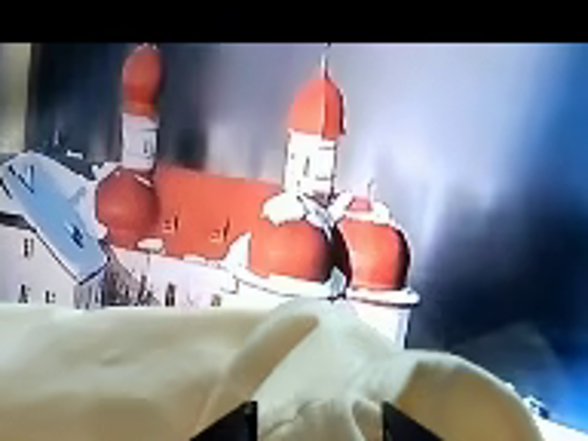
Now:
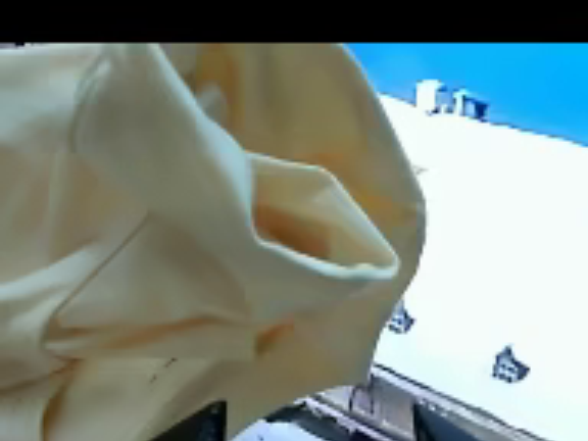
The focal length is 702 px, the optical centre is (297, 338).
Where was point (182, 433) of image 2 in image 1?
on the gripper
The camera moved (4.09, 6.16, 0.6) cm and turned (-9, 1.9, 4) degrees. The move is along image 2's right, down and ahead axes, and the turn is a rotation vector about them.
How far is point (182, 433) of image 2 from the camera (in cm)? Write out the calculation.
Same point in image 1: it moves with the camera, so can't triangulate
Depth by eye ≈ 14.4 cm
